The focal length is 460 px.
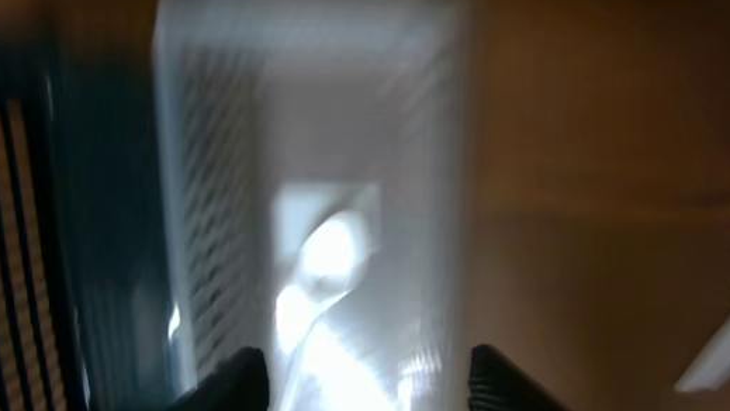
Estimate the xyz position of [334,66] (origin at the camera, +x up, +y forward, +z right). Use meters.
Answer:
(0.080, 0.264, -0.018)

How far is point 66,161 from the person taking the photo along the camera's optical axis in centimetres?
27.2

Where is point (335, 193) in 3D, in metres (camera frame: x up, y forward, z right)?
(0.007, 0.279, -0.018)

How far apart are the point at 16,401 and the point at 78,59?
20.4cm

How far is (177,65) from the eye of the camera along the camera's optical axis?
0.27 m

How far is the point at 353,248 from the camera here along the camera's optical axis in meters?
0.29

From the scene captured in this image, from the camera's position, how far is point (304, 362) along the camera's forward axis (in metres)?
0.31

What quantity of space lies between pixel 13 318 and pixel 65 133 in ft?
0.36

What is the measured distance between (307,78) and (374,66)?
0.04m

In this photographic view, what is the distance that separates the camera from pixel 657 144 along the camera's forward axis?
0.27 m

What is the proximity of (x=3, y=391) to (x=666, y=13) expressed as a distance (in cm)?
42.3

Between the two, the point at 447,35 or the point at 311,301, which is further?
the point at 311,301

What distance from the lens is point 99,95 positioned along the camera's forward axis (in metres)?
0.27

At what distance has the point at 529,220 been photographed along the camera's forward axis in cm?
27.9

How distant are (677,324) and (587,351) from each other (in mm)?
58

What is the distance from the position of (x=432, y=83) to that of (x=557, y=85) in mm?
71

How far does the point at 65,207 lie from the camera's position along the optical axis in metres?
0.28

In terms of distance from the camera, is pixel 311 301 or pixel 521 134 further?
pixel 311 301

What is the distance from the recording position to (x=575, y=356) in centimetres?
29.7

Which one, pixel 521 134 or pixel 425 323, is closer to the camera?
pixel 521 134

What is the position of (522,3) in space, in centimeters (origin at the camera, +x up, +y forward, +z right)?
(11.1, 25.3, 8.7)
